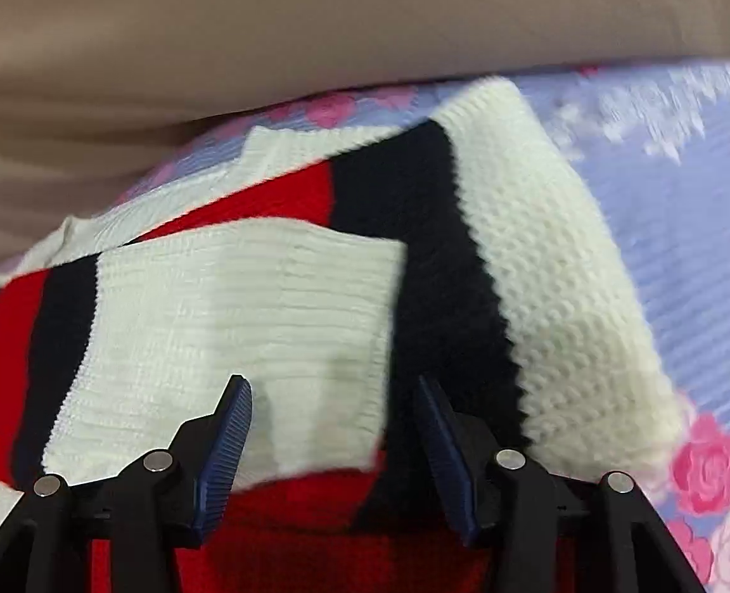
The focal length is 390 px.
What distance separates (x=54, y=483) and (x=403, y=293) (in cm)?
11.2

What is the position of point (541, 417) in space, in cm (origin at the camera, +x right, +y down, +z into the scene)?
(4.7, 3.2, 9.4)

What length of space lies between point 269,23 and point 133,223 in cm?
15.4

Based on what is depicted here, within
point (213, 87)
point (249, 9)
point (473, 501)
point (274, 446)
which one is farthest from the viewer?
point (213, 87)

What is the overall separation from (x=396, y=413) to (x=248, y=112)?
248 millimetres

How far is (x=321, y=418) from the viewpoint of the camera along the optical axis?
4.53 inches

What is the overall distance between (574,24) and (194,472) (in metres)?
0.307

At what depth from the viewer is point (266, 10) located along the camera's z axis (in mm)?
194

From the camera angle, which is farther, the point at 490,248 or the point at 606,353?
the point at 490,248

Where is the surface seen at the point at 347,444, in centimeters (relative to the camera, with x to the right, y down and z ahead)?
(-0.5, 4.3, 11.0)

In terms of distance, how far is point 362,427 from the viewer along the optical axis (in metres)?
0.112

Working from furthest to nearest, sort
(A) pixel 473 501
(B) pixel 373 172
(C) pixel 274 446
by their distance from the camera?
1. (B) pixel 373 172
2. (C) pixel 274 446
3. (A) pixel 473 501

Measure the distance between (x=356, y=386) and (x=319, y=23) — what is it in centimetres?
22.1

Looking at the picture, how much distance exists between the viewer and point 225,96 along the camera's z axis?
249mm

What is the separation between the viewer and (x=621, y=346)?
8.5 cm

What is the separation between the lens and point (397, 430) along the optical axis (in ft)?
0.356

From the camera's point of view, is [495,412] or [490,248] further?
[490,248]

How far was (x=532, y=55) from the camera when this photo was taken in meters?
0.215

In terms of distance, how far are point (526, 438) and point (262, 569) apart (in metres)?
0.082

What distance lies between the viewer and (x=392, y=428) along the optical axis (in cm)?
10.9

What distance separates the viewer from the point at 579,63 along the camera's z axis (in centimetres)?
17.8

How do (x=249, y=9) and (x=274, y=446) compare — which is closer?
(x=274, y=446)

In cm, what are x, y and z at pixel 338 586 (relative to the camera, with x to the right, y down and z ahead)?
(-0.5, 7.6, 8.3)
